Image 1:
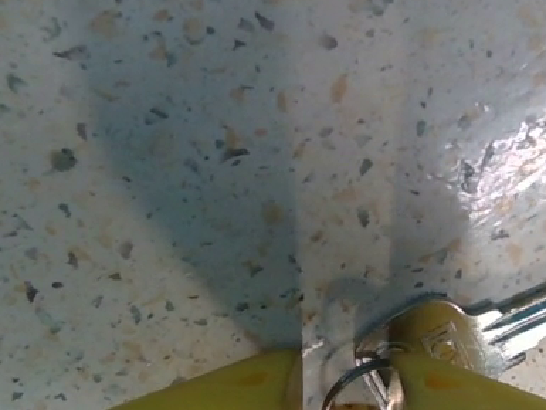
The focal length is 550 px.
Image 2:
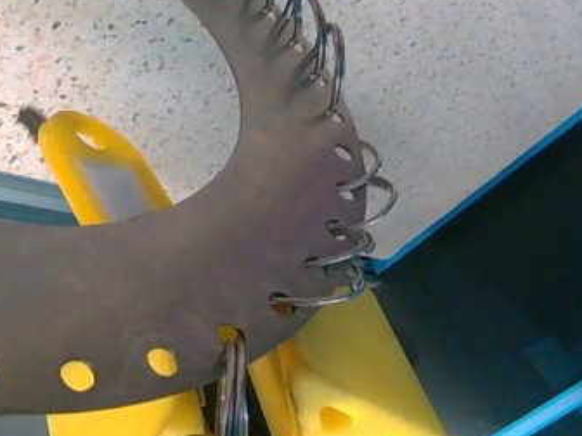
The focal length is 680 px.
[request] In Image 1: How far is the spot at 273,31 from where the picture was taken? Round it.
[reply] 3 inches
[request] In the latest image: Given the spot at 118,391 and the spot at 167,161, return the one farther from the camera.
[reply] The spot at 167,161
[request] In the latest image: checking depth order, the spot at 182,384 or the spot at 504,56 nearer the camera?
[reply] The spot at 182,384
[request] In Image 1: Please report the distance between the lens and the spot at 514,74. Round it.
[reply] 3 inches
